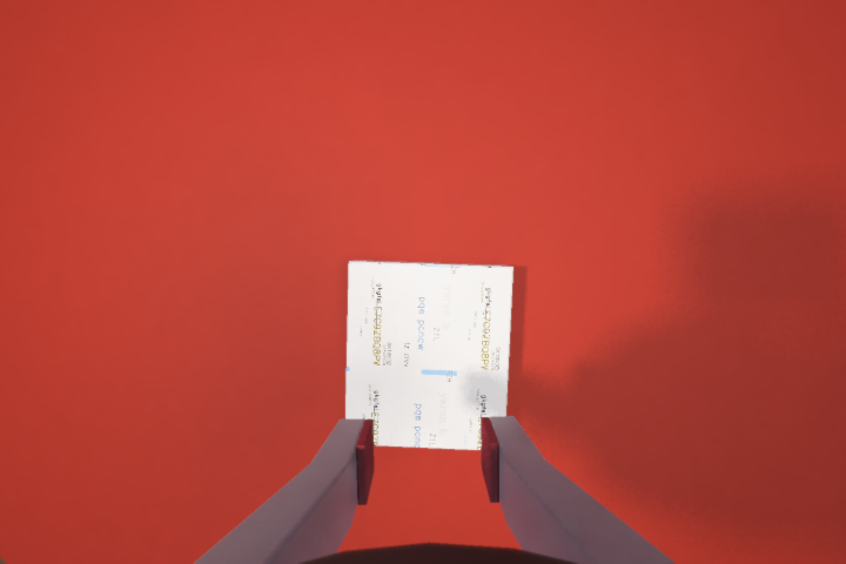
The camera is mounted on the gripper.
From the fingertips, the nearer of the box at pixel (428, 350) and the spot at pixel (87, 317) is the box at pixel (428, 350).
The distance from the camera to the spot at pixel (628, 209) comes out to 10.0 inches.
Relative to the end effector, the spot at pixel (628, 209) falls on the right.
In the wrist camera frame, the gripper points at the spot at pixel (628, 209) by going up.
